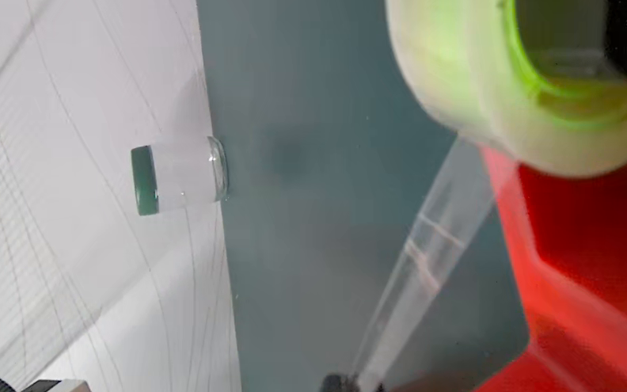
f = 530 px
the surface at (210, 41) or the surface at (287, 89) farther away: The surface at (210, 41)
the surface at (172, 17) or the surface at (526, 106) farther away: The surface at (172, 17)
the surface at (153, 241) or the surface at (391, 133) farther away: The surface at (153, 241)
